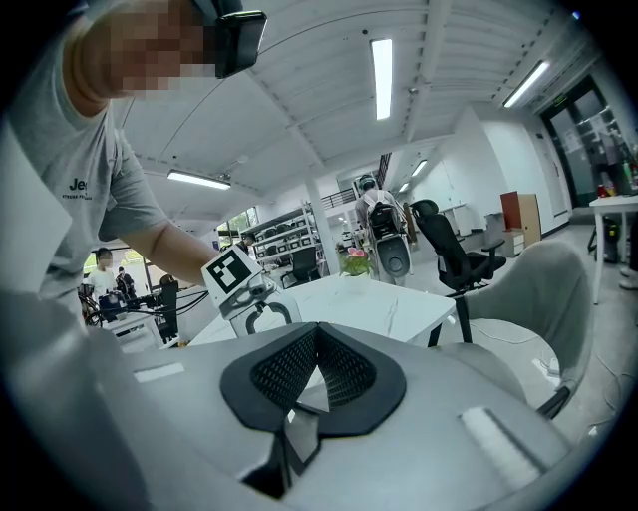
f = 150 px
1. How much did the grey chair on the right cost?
The photo doesn't show its price, so I can't tell.
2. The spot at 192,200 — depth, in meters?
About 2.98 m.
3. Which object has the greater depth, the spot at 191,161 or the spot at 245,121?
The spot at 191,161.
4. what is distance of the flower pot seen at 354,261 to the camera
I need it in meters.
About 0.50 m.
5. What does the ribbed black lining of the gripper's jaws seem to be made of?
It looks like rubber or a flexible plastic.
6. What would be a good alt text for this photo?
A fisheye view from a gripper shows a person in a grey T-shirt in a bright workspace with tables, chairs and shelves.
